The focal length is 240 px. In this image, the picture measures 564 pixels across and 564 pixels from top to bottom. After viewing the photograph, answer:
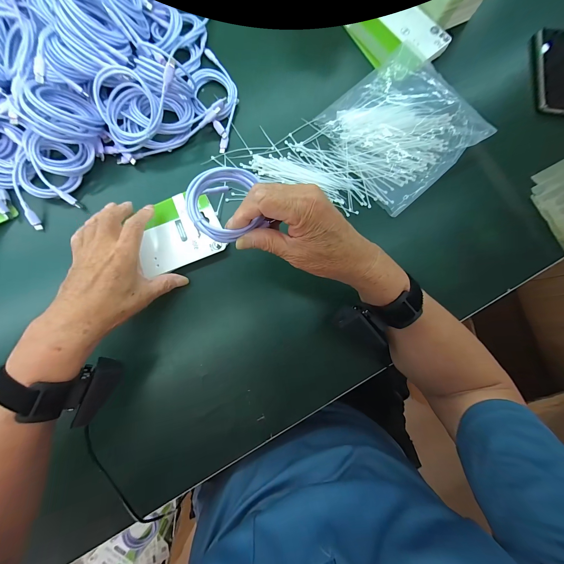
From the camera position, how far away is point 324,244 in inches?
8.50

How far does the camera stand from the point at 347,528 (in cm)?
20.6

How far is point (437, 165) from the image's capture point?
371mm

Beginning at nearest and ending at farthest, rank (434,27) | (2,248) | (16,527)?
(16,527), (2,248), (434,27)

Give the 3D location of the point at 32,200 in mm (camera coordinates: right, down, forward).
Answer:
(-363, -119, 353)

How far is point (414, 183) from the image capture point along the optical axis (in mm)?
372

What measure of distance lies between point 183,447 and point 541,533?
0.358 meters

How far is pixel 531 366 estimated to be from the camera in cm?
80.7

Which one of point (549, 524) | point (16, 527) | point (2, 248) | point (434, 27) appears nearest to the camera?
point (549, 524)

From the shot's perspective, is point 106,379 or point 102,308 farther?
point 106,379

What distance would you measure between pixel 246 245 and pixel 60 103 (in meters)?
0.361

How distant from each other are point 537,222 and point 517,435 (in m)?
0.323

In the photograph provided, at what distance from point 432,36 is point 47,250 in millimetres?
722

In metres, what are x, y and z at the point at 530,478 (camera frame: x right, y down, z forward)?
(0.203, 0.160, 0.198)

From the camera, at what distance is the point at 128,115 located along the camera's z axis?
0.350 meters

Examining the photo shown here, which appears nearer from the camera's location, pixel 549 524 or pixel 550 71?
pixel 549 524

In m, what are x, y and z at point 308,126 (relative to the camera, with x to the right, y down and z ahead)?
(0.042, -0.246, 0.383)

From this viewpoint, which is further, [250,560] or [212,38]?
[212,38]

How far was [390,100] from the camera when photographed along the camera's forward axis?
38.2 centimetres

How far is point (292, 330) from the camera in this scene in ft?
1.254

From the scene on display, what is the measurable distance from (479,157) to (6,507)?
0.725 metres

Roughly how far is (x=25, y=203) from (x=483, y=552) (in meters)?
0.601

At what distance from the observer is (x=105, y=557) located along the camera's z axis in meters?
0.600
